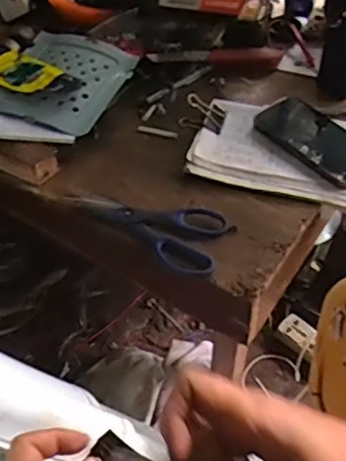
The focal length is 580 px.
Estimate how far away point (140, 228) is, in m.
0.66
